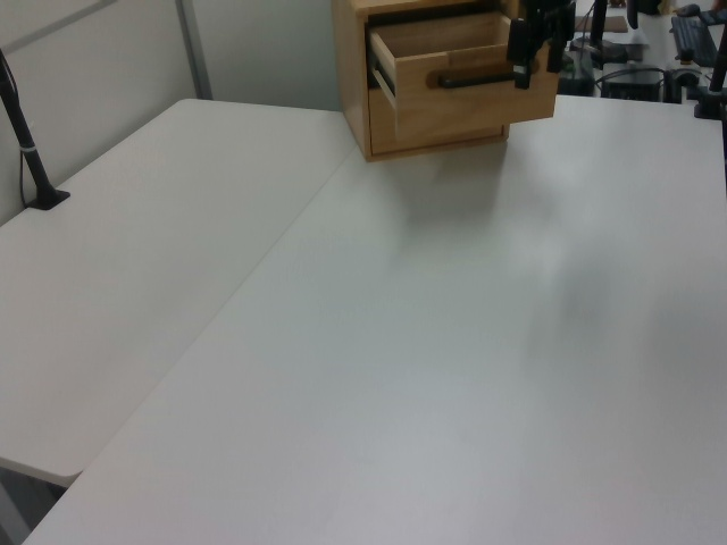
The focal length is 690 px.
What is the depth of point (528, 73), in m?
1.034
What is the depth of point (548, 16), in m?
1.017
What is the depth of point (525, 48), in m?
1.000
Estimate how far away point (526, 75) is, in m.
1.038
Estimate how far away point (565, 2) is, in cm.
99.0
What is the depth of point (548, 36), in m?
1.038
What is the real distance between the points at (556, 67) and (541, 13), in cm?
12.2
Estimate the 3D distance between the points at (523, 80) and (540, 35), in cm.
6.6
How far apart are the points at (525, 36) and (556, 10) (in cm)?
8.4
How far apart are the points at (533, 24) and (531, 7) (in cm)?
2.4
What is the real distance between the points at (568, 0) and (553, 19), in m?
0.042
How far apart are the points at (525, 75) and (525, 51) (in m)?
0.043
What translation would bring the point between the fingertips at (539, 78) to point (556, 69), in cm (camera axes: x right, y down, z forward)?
3.2, -2.0, 2.0
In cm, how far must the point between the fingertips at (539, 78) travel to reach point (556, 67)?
4.4
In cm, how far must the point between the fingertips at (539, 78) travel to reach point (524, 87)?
5.0
